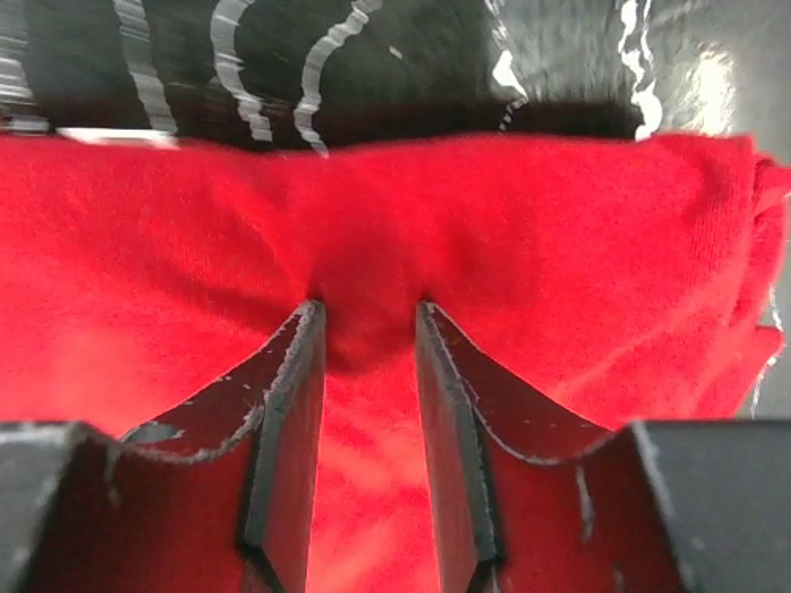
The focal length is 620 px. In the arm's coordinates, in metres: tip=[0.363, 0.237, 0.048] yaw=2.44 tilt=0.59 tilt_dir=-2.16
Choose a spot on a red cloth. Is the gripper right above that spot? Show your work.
Red cloth: at (49, 277)
Going straight down, the gripper lands at: (367, 317)
Offset right in the picture ~ -0.079 m
Offset up in the picture ~ 0.009 m
Picture right, in the arm's axes = (cos(yaw), sin(yaw)) = (cos(2.44), sin(2.44)) = (-0.764, 0.645)
Picture up, in the arm's axes = (-sin(yaw), cos(yaw)) = (-0.645, -0.764)
Move = offset right * picture right + offset up * picture up = -0.079 * (-0.764, 0.645) + 0.009 * (-0.645, -0.764) = (0.055, -0.058) m
Goal = tip + move = (0.363, 0.237) + (0.055, -0.058) = (0.418, 0.179) m
Length of the move = sqrt(0.055**2 + (-0.058)**2) = 0.080 m
Lined up (within 0.02 m)? 0.080 >= 0.02, so no
